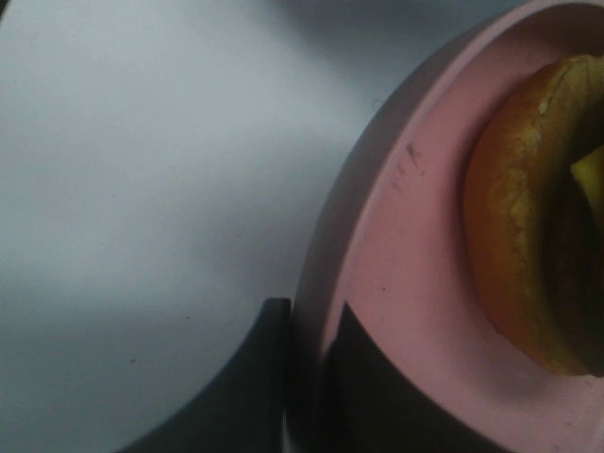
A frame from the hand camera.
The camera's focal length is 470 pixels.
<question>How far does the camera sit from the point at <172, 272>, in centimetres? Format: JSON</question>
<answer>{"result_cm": 24.7}</answer>
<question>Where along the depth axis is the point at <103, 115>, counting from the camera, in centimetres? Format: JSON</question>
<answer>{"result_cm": 22.1}</answer>
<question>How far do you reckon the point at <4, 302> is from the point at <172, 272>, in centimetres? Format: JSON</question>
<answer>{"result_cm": 7.4}</answer>
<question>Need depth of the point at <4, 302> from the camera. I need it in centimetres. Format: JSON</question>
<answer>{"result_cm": 20.8}</answer>
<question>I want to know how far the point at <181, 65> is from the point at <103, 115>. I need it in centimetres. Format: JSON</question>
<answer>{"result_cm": 4.6}</answer>
